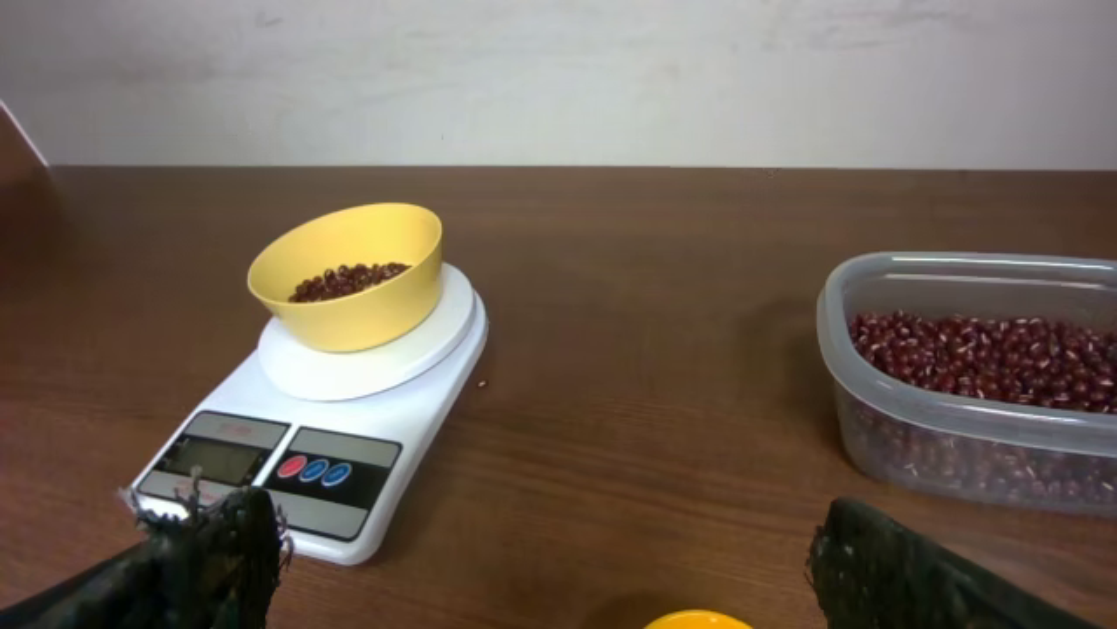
gripper opening for the pale yellow bowl at (386, 233):
11.6 centimetres.
the pale yellow bowl at (386, 233) depth value:
39.4 centimetres.
